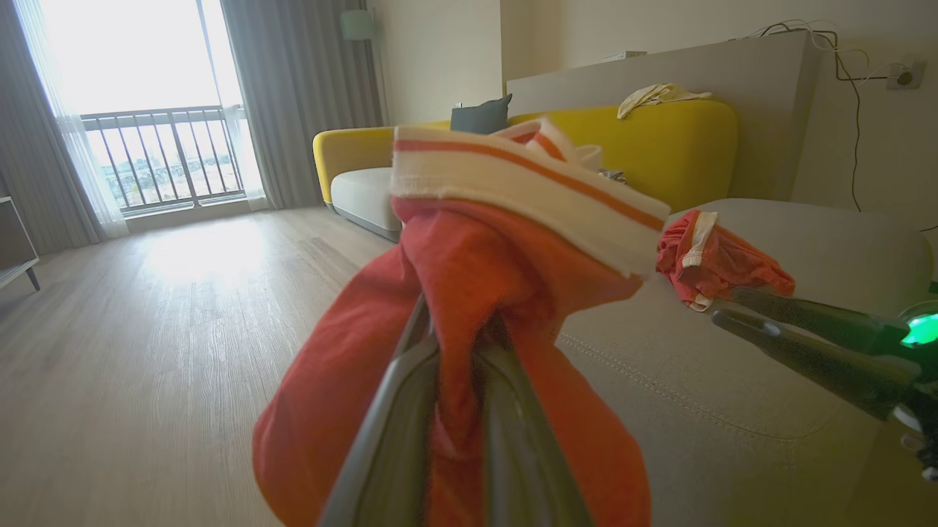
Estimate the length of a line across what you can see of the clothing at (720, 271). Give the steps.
Physical size ≈ 12.1 cm
Opposite edges: (691, 307), (745, 242)
Size in pixels = √((745 − 691)² + (307 − 242)²) = 85 px
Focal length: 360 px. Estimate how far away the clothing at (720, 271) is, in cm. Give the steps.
Depth = focal length × physical size / size in pixels = 360 × 12.1 / 85 = 51.2 cm
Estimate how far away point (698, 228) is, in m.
0.490
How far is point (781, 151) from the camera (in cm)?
113.6
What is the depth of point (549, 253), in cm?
9.0
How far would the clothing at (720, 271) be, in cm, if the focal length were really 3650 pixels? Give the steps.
Depth = focal length × physical size / size in pixels = 3650 × 12.1 / 85 = 519.6 cm
